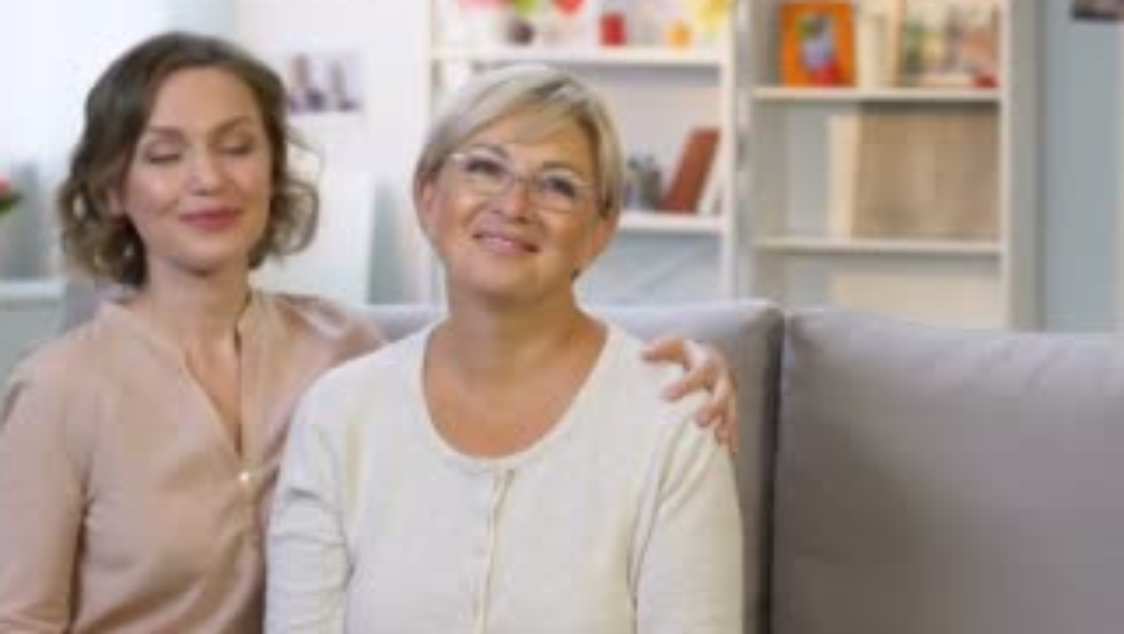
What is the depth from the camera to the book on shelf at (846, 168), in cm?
635.2
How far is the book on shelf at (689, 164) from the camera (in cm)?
636.3
